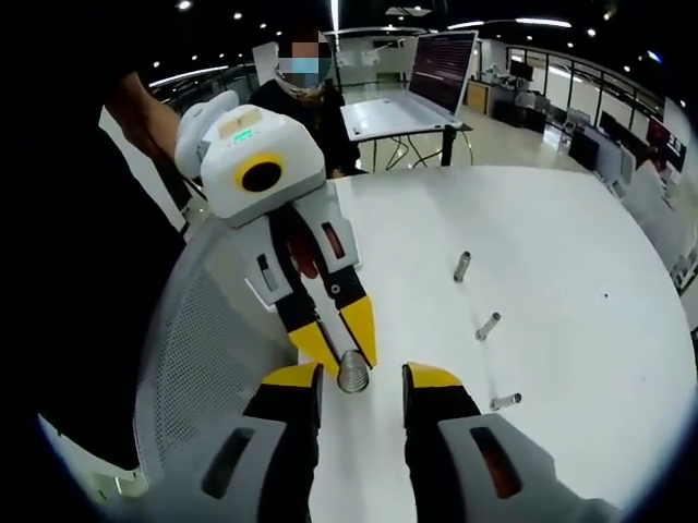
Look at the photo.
**Question:** how wide would u say the spring seen at 351,371 is
[cm]
**Answer:** 1.8 cm

